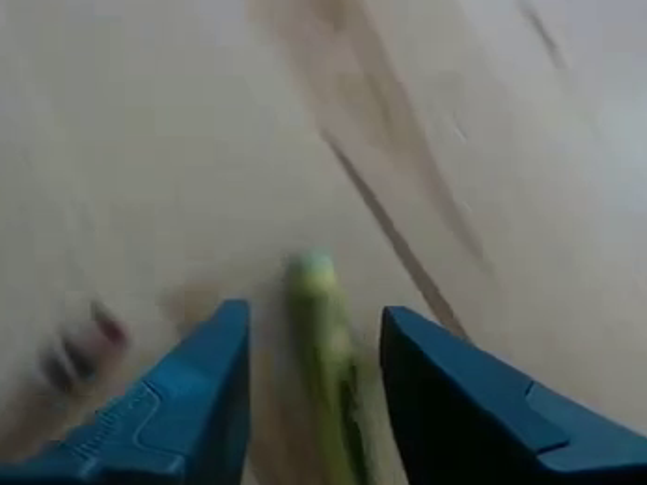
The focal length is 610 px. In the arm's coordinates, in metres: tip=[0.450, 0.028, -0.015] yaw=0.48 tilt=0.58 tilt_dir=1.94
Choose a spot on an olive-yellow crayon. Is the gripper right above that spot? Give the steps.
Olive-yellow crayon: at (329, 368)
Going straight down, the gripper lands at: (331, 341)
Gap right in the picture ≈ -0.003 m
Gap up in the picture ≈ -0.005 m
Picture right, in the arm's axes = (cos(yaw), sin(yaw)) = (cos(0.48), sin(0.48)) = (0.887, 0.462)
Picture up, in the arm's axes = (-sin(yaw), cos(yaw)) = (-0.462, 0.887)
Move = gap right * picture right + gap up * picture up = -0.003 * (0.887, 0.462) + (-0.005) * (-0.462, 0.887) = (0.000, -0.006) m
Goal = tip + move = (0.450, 0.028) + (0.000, -0.006) = (0.450, 0.022) m
Length of the move = sqrt(0.000^2 + (-0.006)^2) = 0.006 m
Lined up (within 0.02 m)? 0.006 < 0.02, so yes
